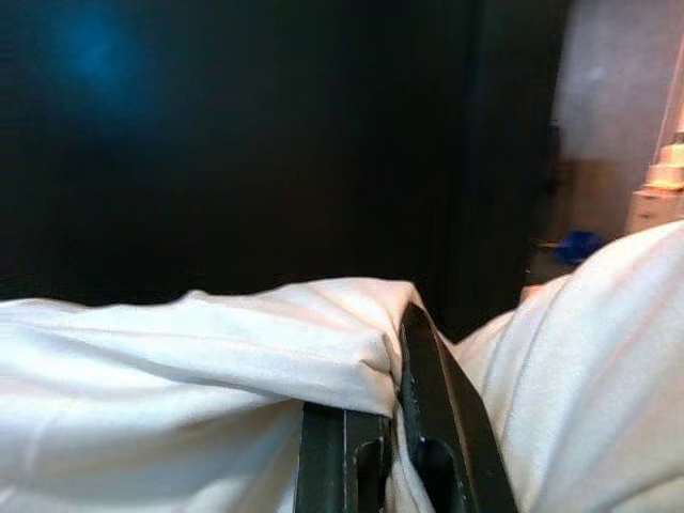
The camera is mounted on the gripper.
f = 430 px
Depth reading at pixel x=244, y=314, in centimeters? Answer in JSON. Answer: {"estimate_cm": 9.4}
Need to know the nearer one: pixel x=639, y=403 or pixel x=157, y=436. Answer in JSON. Answer: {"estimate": "pixel x=639, y=403"}
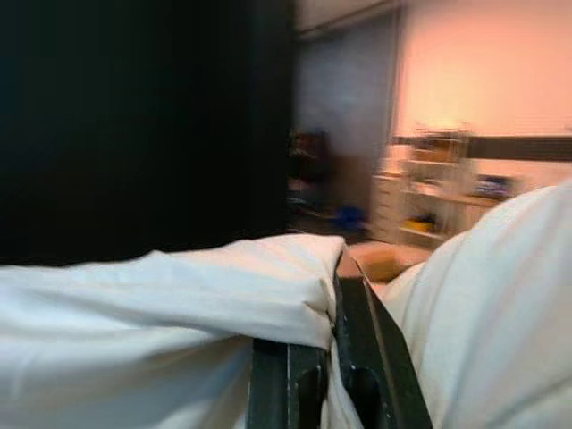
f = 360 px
Depth reading at pixel x=483, y=411, in centimeters? Answer in JSON. Answer: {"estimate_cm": 7.0}
